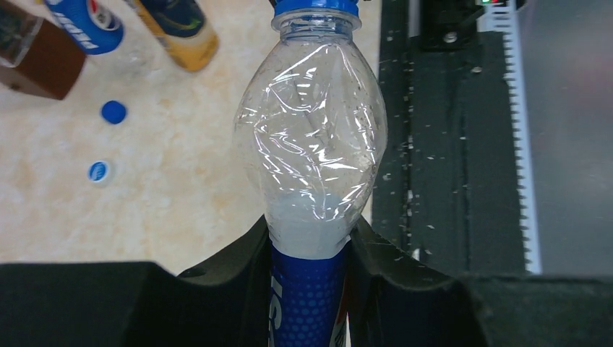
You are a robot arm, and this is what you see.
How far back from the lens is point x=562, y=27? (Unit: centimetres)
38.3 centimetres.
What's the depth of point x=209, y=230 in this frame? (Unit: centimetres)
35.9 centimetres.
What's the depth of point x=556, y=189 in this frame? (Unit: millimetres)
328 millimetres.
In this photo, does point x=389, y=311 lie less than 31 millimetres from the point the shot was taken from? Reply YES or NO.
NO.
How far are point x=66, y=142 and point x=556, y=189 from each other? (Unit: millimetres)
598 millimetres.
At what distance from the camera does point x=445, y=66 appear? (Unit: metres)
0.382 metres.
